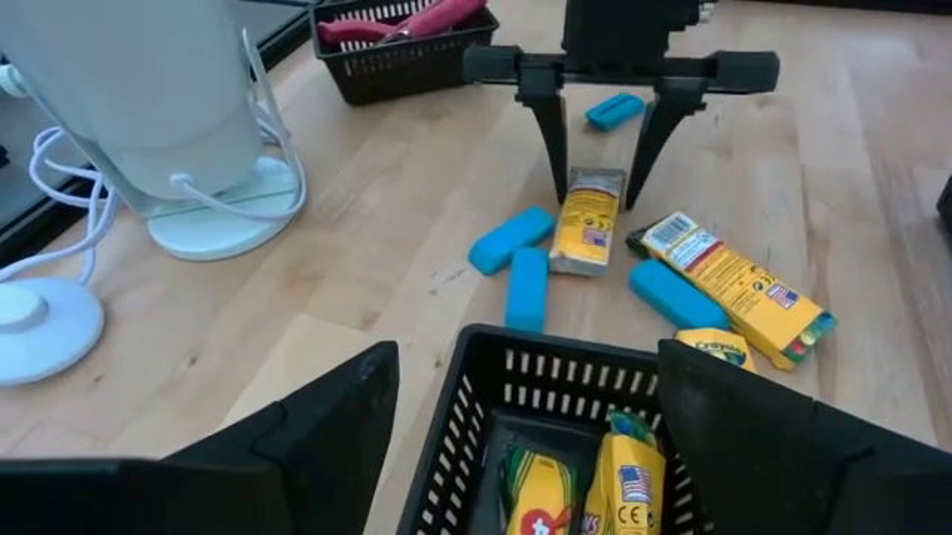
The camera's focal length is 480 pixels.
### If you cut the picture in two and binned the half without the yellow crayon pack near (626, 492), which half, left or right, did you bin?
left

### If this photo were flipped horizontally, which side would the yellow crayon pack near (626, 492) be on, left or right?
left

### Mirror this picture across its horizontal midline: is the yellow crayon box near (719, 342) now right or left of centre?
right

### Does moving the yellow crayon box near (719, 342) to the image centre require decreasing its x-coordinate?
yes

